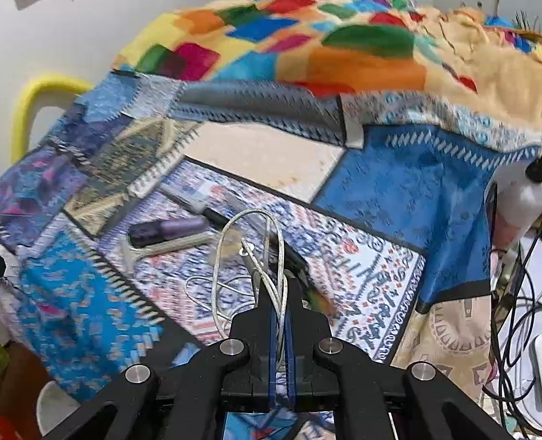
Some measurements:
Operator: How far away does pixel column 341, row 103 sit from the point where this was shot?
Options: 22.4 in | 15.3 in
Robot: 15.3 in
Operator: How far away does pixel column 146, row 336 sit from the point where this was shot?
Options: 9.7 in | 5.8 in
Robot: 9.7 in
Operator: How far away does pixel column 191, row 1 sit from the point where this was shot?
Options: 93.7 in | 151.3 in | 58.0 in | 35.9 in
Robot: 58.0 in
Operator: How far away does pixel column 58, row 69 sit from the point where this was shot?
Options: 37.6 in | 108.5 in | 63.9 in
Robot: 37.6 in
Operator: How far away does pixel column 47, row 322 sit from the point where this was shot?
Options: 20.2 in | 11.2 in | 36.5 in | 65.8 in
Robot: 11.2 in
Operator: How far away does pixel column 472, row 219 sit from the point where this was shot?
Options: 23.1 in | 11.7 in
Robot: 11.7 in
